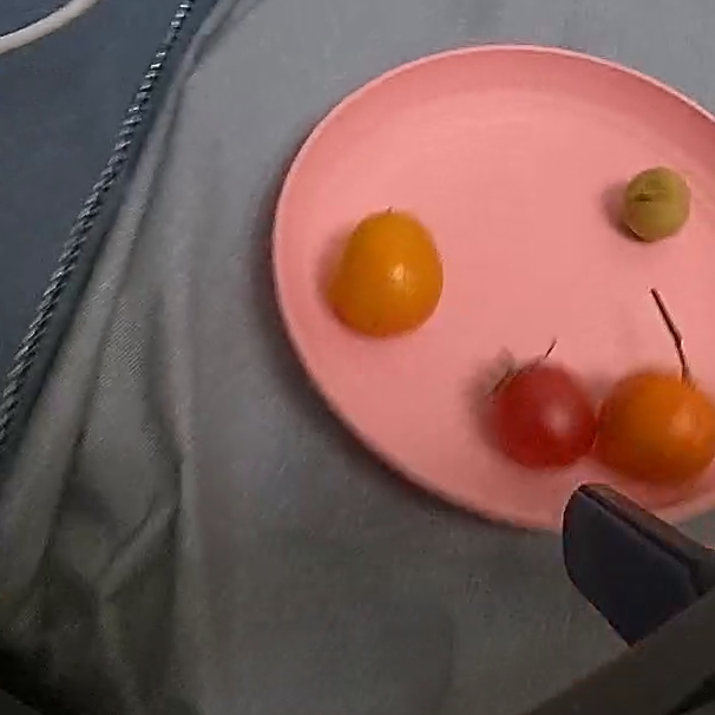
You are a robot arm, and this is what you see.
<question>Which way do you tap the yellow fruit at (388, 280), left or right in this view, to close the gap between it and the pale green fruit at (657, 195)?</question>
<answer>right</answer>
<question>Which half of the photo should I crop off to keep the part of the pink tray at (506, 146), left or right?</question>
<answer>left</answer>
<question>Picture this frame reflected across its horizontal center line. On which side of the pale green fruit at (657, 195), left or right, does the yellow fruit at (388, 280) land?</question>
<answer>left</answer>
